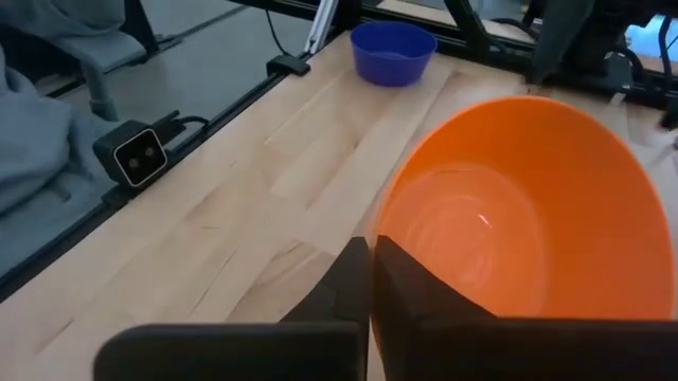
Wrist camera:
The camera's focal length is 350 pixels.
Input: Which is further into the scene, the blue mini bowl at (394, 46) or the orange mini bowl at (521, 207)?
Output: blue mini bowl
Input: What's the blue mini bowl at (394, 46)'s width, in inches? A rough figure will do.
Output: 4
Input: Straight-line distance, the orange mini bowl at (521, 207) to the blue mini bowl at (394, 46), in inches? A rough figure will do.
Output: 17
